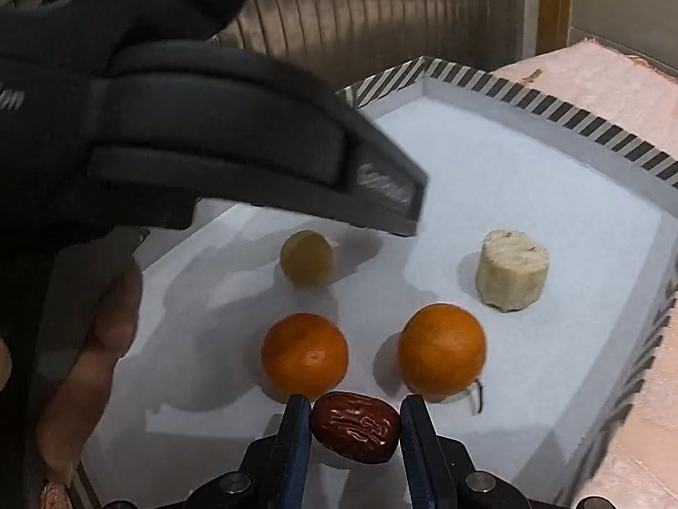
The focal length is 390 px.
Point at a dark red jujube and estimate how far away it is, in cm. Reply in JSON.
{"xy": [356, 428], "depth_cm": 10.9}
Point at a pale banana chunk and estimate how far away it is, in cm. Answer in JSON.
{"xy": [511, 270], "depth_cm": 14.8}
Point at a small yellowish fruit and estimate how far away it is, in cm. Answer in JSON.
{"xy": [305, 257], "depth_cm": 17.0}
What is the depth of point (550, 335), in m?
0.15
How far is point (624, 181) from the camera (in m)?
0.20
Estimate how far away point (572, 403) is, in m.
0.13
